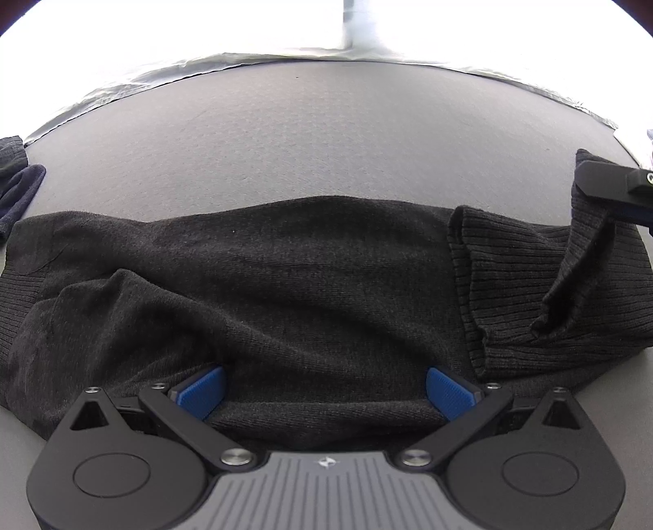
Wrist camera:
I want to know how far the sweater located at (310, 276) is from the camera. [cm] 15.6 cm
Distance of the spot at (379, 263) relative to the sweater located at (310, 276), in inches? 1.4 in
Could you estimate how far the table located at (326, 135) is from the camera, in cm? 25.0 cm
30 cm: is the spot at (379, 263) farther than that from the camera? no
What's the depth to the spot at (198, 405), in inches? 4.2 in
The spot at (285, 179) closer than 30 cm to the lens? yes
